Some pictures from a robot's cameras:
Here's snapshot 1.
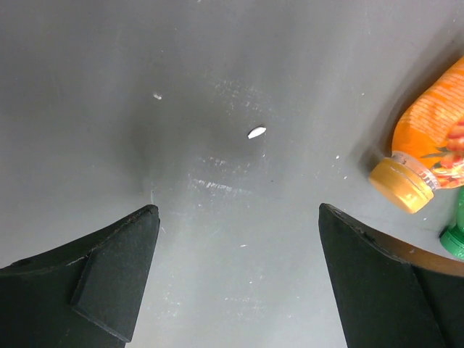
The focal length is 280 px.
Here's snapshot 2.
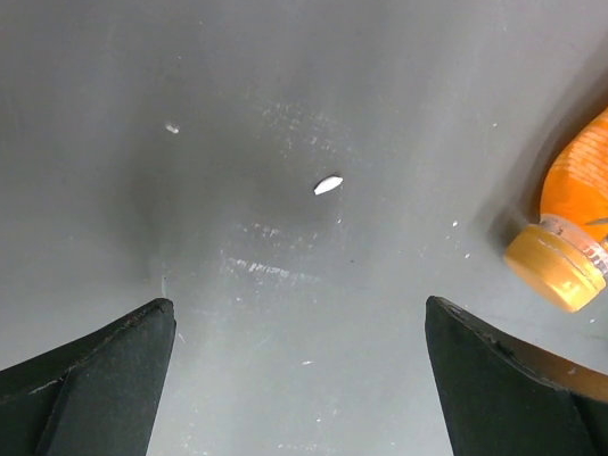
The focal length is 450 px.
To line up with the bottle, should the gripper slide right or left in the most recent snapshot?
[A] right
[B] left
A
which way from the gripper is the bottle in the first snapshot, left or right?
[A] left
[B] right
B
